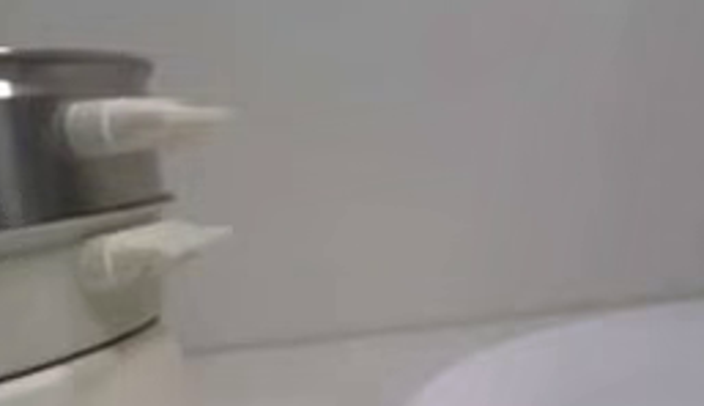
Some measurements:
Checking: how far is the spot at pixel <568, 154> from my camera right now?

The spot at pixel <568, 154> is at a depth of 66.6 cm.

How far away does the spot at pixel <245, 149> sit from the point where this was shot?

The spot at pixel <245, 149> appears at a camera distance of 69.6 cm.

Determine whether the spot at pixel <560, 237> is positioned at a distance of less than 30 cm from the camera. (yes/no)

No

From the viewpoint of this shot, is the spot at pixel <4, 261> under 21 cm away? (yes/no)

No

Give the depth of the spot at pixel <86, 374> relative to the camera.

Looking through the camera, the spot at pixel <86, 374> is about 40.8 cm away.

